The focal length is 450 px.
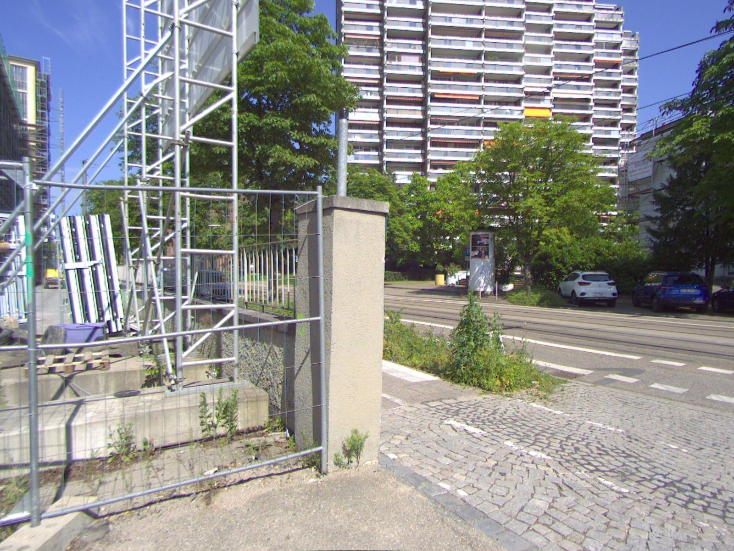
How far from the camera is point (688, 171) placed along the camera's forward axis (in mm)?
21524

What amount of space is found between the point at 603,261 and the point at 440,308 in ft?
47.8

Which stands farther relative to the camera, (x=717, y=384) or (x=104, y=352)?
(x=717, y=384)

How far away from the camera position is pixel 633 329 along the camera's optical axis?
11.9 m

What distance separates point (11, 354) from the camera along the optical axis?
5.23m

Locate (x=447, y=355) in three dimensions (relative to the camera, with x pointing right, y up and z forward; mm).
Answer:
(1298, -1246, 7345)

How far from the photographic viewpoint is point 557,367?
8027 mm

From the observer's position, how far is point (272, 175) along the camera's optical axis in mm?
14062

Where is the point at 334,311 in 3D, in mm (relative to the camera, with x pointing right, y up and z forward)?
(-238, -251, 3270)

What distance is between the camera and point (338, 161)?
3.56 meters

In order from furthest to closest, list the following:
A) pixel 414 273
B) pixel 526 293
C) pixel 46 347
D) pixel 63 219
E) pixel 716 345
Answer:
pixel 414 273, pixel 526 293, pixel 716 345, pixel 63 219, pixel 46 347

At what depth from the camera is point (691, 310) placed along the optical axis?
692 inches

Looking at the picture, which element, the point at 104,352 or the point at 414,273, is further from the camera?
the point at 414,273

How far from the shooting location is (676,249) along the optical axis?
76.2ft

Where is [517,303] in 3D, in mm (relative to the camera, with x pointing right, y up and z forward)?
(6857, -1217, 20829)

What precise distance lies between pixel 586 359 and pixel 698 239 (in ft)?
59.5

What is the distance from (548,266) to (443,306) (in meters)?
16.2

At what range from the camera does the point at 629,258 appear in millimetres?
26234

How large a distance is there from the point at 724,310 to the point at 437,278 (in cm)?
2690

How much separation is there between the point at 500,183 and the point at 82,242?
2508 cm

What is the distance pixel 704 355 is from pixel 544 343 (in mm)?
2814

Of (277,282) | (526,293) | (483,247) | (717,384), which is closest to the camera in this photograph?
(277,282)

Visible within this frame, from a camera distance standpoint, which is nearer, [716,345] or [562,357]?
[562,357]
